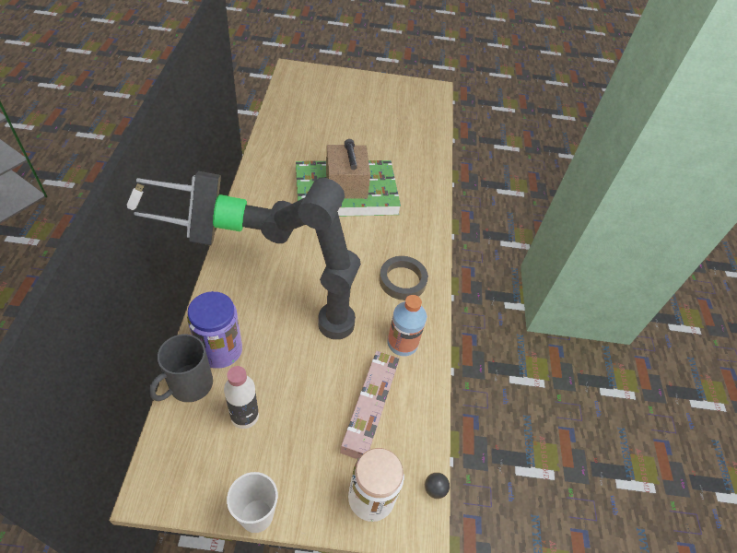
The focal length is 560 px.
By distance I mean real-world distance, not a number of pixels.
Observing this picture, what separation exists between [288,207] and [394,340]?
0.33 m

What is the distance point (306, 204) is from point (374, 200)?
501 mm

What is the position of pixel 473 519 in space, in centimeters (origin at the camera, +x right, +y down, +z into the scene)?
(33.5, 77.1, 178.3)

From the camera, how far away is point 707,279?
8.241 ft

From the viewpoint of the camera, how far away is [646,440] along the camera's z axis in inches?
78.94

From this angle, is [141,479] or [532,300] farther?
[532,300]

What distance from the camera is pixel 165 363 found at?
1.00m

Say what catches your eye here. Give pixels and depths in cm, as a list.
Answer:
- jar (375, 484): 83.6 cm
- bottle (406, 326): 104.9 cm
- box (369, 405): 101.8 cm
- cup (252, 500): 92.7 cm

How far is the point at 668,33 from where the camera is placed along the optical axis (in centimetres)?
140.7

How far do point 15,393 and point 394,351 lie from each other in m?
0.65

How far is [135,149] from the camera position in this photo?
1165 millimetres

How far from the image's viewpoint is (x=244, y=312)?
1159 millimetres

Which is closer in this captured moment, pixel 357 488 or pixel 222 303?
pixel 357 488

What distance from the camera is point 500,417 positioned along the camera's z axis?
2.01 metres

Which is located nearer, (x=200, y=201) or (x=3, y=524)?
(x=200, y=201)

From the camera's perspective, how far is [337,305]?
41.99 inches

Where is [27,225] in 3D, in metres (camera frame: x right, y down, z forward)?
(-1.430, -0.214, 2.352)

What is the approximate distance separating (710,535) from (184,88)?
6.835 ft
